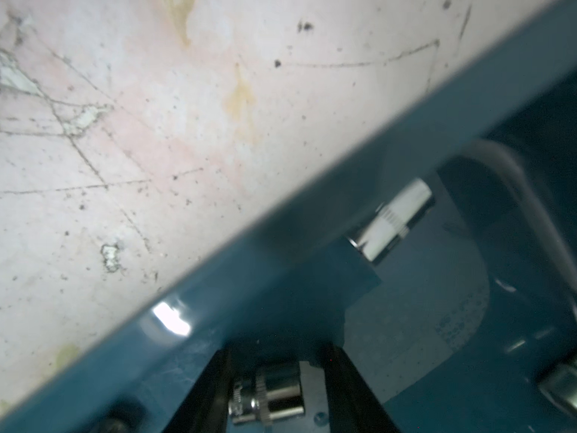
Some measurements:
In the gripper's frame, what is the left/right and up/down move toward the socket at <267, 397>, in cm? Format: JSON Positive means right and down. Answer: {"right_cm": -0.3, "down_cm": 0.4}
